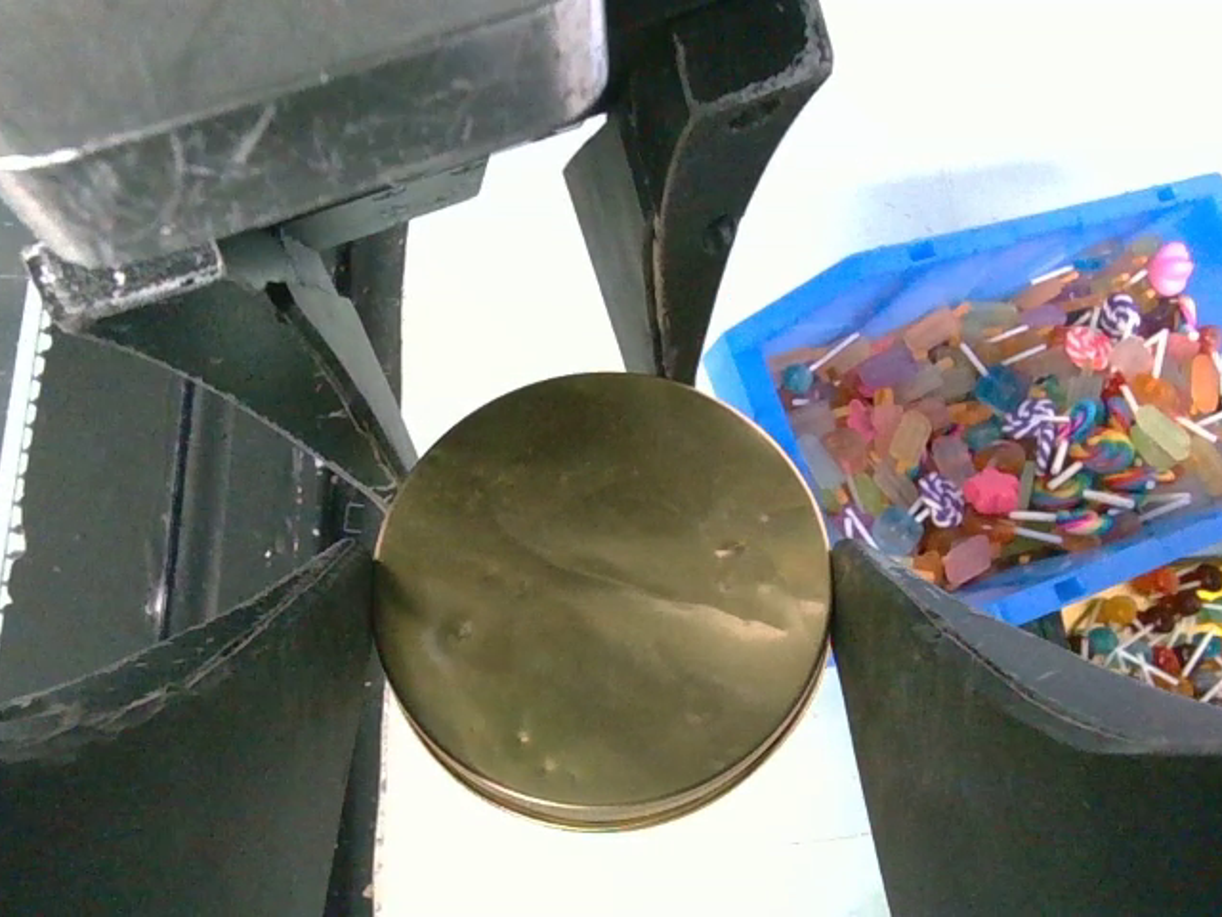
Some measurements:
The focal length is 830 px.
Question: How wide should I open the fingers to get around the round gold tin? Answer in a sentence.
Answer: From the image, the width of the round gold tin is estimated at 7.8 centimeters.

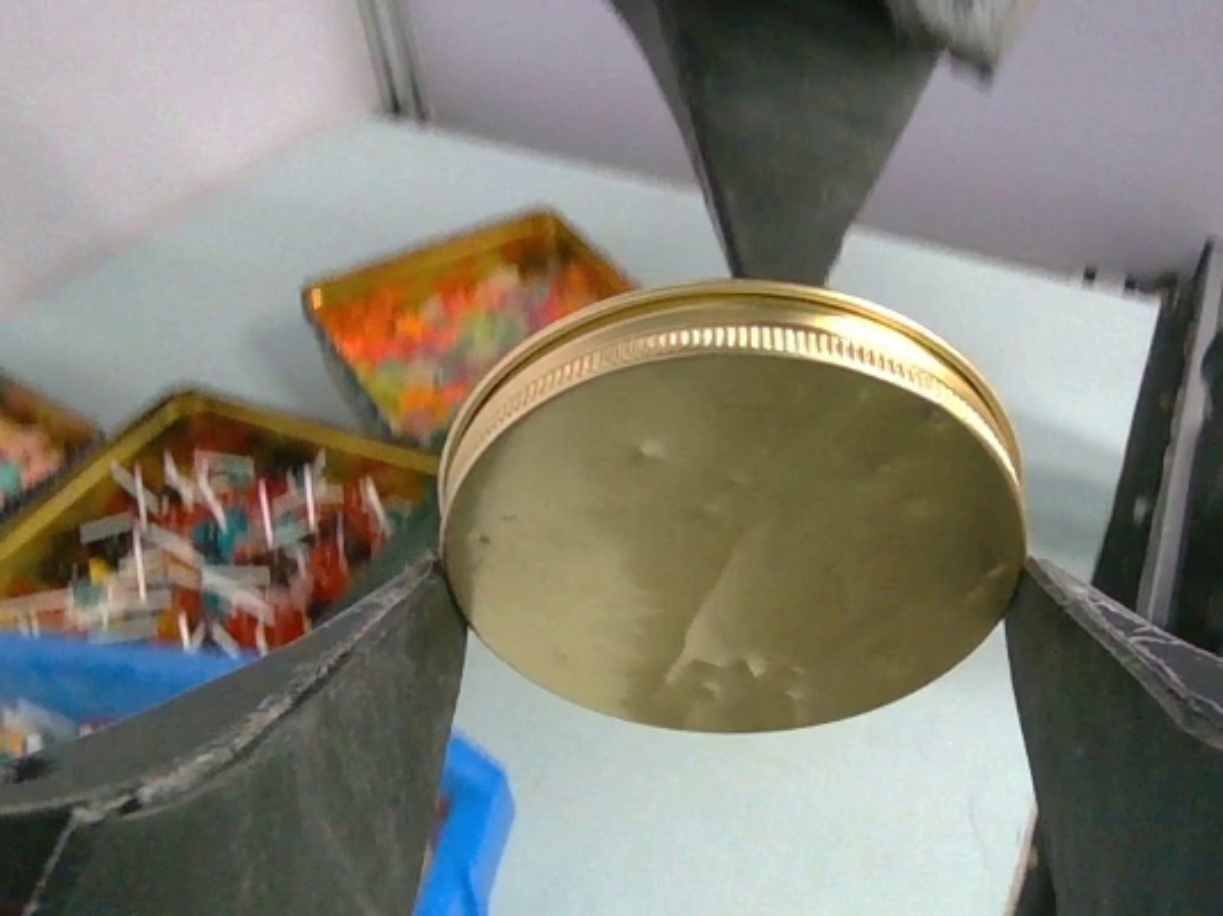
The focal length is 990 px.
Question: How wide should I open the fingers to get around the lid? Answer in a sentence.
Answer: From the image, the width of the lid is estimated at 7.5 centimeters.

